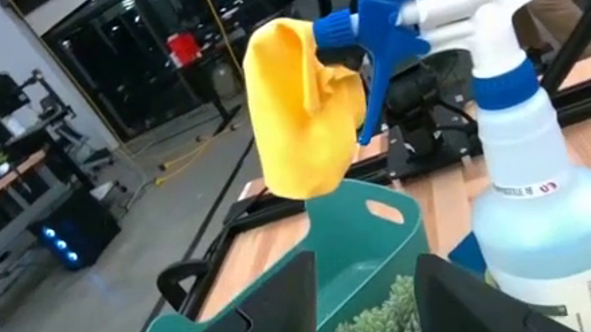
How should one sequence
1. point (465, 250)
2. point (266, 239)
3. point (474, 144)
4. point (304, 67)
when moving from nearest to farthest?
point (304, 67), point (465, 250), point (474, 144), point (266, 239)

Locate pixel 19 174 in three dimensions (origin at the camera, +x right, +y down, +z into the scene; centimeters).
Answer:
(-197.6, 6.4, 328.1)

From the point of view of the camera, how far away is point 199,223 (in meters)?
2.934

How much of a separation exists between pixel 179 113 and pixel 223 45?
1.120m

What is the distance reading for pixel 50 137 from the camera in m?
3.908

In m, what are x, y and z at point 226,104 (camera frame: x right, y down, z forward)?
(-0.731, -0.657, 4.819)

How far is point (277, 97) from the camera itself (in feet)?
1.066

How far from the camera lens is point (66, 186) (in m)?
3.532

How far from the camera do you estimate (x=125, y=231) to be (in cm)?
351.3

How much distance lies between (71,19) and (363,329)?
17.454ft

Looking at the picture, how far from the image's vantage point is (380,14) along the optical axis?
217 millimetres

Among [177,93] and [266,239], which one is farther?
[177,93]

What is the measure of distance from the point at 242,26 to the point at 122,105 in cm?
177.6

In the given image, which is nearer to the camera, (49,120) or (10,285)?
(10,285)

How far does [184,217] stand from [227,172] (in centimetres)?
52.1

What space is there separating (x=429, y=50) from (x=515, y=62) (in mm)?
44

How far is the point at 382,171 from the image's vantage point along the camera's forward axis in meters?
0.697

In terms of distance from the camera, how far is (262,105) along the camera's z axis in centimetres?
32.8

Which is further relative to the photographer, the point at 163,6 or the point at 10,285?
the point at 163,6

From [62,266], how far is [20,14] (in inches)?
115.21

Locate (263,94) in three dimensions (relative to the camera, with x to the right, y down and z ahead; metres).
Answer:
(-0.022, -0.051, 0.325)

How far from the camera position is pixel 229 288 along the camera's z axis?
647 mm

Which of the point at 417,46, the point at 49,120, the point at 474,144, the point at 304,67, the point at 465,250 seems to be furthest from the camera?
the point at 49,120
